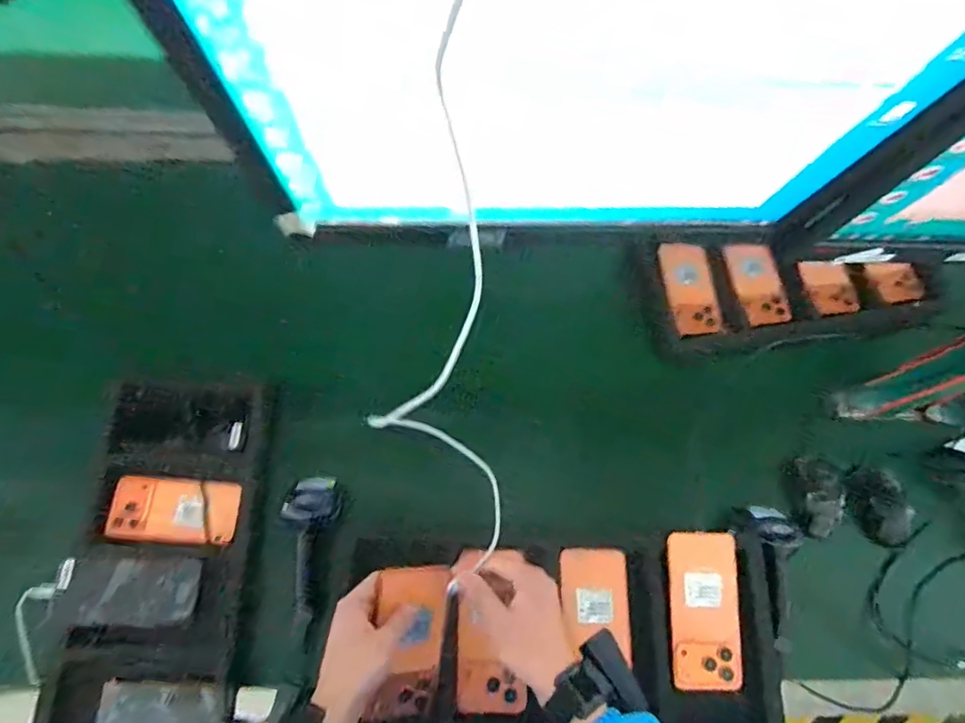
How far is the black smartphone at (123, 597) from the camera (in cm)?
69.7
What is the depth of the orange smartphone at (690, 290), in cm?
89.0
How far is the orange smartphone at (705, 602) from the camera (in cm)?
62.1
